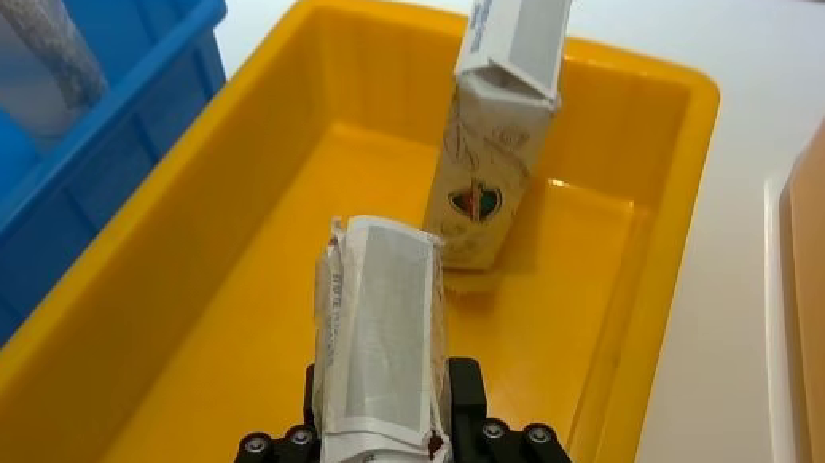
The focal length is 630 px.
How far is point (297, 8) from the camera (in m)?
0.276
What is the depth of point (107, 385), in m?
0.226
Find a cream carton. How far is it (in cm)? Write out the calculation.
Pixel: (505, 101)
Endpoints: (452, 107), (549, 126)
Apparent span = sqrt((549 - 452)**2 + (126 - 107)**2) = 99 px
True span ~ 3.1 cm
Distance = focal length * true span / apparent span = 630 * 3.1 / 99 = 19.7 cm
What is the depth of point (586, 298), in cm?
26.2
